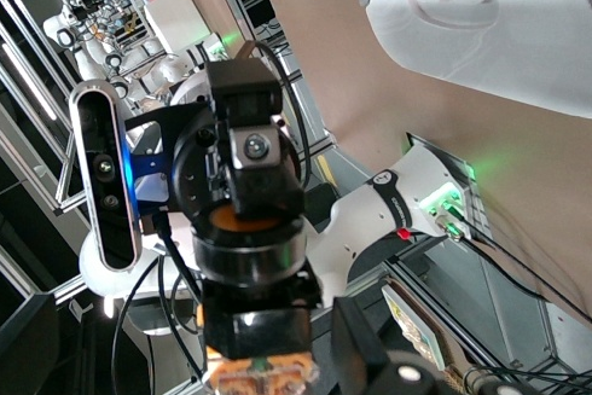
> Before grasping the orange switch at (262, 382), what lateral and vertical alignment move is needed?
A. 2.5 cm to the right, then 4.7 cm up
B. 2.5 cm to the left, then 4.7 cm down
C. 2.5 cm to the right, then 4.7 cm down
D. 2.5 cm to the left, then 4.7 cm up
C. 2.5 cm to the right, then 4.7 cm down
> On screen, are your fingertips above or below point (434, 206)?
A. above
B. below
B. below
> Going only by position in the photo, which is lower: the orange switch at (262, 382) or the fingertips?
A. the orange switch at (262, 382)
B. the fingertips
A. the orange switch at (262, 382)
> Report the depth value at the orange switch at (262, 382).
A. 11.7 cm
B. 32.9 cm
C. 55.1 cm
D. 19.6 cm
D. 19.6 cm
